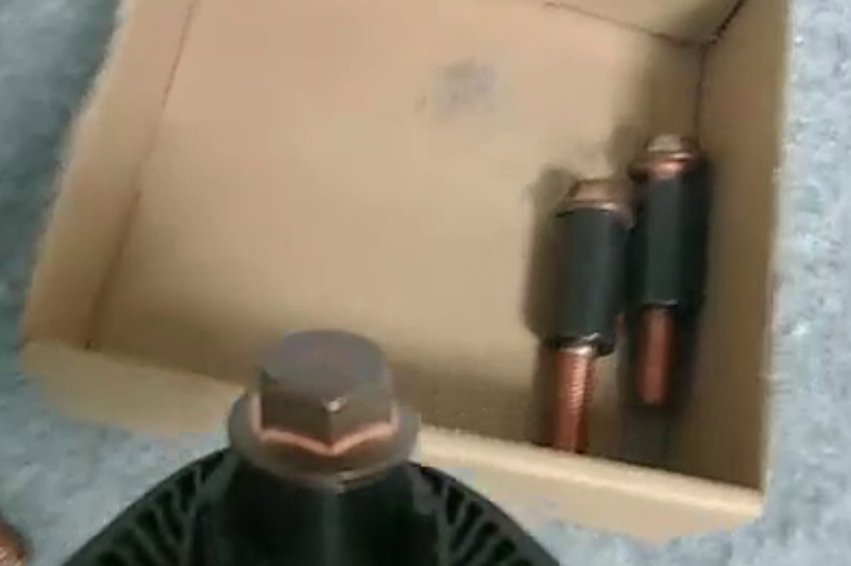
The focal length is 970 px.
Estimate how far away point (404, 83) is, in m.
0.276
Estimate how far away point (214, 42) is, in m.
0.273
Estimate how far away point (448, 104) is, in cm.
27.5
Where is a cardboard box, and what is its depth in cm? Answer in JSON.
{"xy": [387, 24], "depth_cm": 28.2}
